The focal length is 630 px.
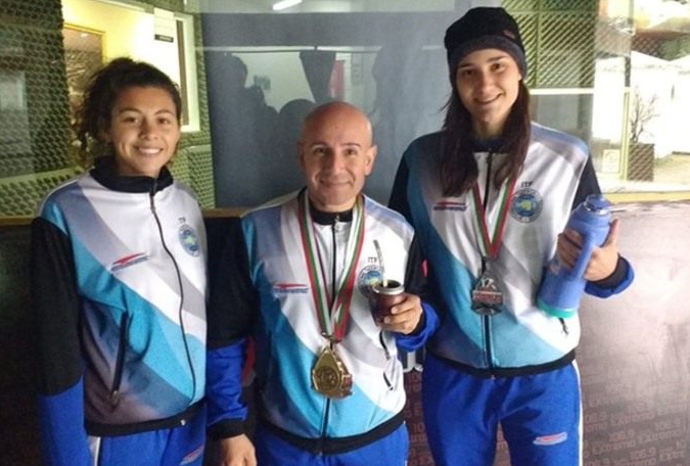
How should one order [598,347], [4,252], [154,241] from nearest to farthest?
[154,241], [4,252], [598,347]

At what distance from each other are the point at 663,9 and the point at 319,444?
2570 millimetres

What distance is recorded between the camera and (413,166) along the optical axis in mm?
2111

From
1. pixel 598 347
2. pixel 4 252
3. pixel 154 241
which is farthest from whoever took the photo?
pixel 598 347

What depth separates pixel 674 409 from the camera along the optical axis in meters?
3.01

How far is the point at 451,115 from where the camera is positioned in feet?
6.61

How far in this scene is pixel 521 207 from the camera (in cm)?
195

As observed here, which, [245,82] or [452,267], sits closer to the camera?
[452,267]

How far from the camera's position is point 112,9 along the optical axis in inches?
99.3

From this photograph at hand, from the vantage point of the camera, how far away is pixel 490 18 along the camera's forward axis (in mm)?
1876

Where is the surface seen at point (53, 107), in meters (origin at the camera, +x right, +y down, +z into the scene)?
(-1.17, -0.51, 2.58)

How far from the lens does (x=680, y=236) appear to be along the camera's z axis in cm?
288

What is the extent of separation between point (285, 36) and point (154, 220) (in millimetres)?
1208

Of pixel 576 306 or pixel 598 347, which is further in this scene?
pixel 598 347

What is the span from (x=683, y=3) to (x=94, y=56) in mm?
2651

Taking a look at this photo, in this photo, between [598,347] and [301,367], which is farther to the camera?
[598,347]

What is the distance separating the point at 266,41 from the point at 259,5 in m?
0.14

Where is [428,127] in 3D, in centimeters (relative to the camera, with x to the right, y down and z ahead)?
(37, -47, 278)

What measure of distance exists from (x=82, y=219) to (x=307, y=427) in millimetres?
833

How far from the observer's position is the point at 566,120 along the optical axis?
2966 mm

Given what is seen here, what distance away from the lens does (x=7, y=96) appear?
249 cm

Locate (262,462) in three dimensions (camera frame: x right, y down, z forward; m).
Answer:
(-0.24, 0.68, 1.86)

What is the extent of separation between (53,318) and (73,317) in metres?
0.05
